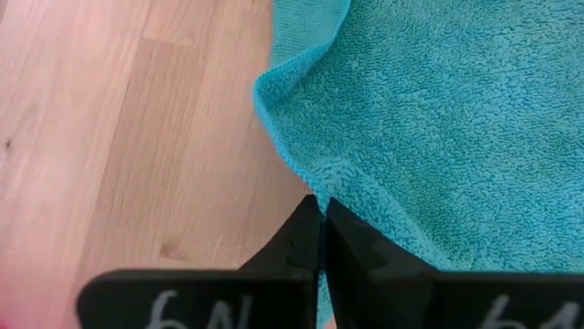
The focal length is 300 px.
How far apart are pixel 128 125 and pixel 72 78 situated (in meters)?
0.05

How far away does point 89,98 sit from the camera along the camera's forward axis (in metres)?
0.18

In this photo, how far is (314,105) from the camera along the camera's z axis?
0.17 meters

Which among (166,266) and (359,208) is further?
(166,266)

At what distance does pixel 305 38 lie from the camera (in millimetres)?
172

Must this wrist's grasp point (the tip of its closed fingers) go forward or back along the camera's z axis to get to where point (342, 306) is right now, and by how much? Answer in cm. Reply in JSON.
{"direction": "back", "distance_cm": 3.3}

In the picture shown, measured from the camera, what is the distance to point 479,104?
16.7 centimetres

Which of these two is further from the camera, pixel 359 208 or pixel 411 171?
pixel 411 171

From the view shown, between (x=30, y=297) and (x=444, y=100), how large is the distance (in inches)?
10.36

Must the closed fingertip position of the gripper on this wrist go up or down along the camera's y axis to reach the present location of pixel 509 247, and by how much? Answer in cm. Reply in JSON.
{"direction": "down", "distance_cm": 2.5}

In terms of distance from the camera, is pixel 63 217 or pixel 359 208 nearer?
pixel 359 208

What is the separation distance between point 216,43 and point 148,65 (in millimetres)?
45

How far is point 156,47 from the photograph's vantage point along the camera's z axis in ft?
0.61

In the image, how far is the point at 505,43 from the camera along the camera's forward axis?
0.558 feet

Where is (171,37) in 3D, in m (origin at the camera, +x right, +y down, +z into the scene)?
(-0.076, -0.080, 0.186)

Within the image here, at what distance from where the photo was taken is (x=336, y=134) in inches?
6.44

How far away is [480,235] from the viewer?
6.12 inches

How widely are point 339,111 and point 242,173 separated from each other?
0.218 feet

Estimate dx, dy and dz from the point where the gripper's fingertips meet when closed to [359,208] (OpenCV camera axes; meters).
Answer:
(0.019, 0.001, 0.020)

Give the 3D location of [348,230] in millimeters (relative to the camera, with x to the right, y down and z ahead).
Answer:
(15, 17, 77)

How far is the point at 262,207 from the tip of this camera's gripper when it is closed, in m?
0.07

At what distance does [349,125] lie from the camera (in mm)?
165

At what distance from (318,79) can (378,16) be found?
0.05 m

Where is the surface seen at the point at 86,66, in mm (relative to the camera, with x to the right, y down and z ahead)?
(-130, -62, 186)
